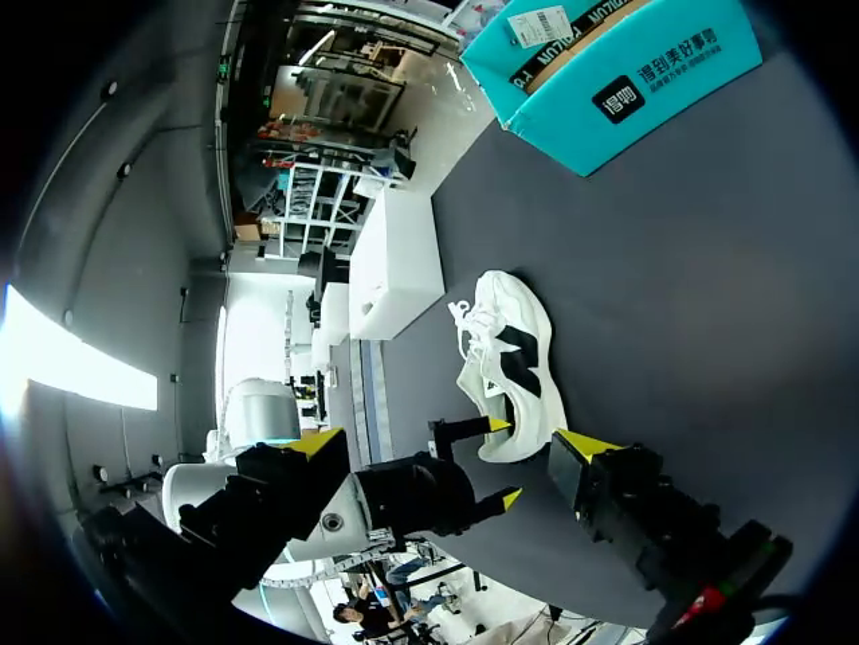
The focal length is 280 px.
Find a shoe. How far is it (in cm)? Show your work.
Position in the image: (508, 328)
Edge pixels: (461, 373), (548, 359)
Apparent size = √((548 - 461)² + (373 - 359)²) = 88 px
Actual size ≈ 12.5 cm
Depth = focal length × actual size / apparent size = 280 × 12.5 / 88 = 39.8 cm
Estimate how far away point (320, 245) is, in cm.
462.8
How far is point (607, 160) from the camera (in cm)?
28.7
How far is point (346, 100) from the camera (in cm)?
365.9
